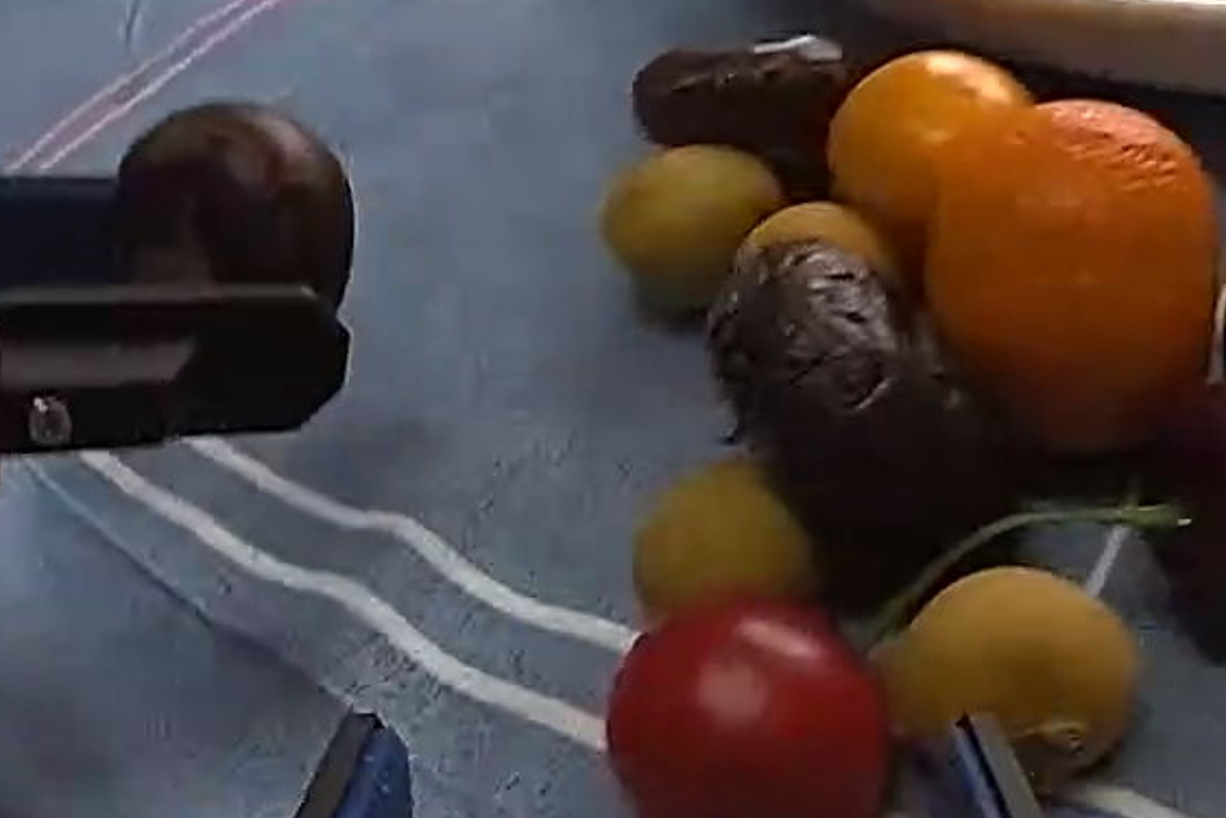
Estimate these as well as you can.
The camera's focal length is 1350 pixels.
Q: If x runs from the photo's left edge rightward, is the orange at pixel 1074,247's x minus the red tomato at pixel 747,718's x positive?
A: yes
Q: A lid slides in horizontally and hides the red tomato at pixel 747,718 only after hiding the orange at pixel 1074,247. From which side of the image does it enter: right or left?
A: right
